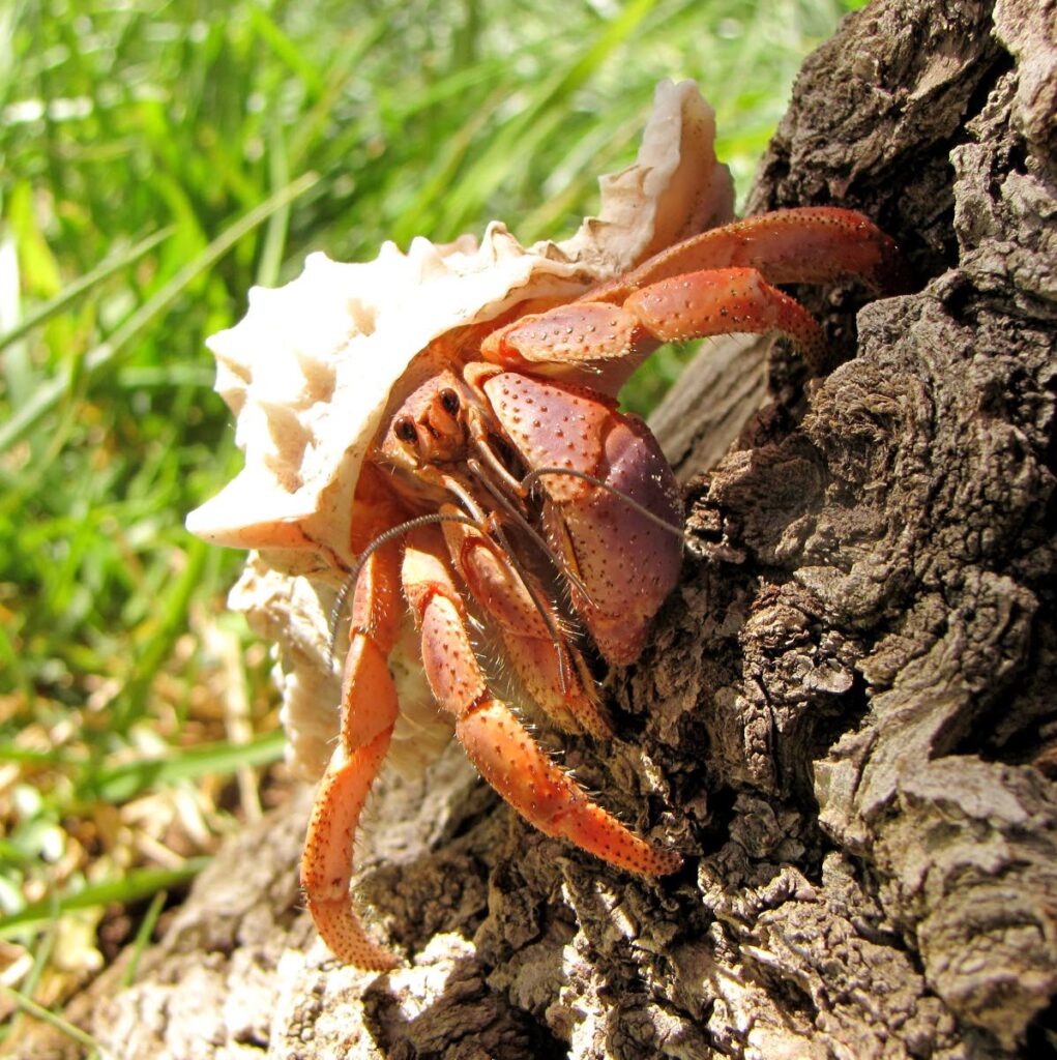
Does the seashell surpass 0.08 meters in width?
no
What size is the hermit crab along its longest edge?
0.069 meters
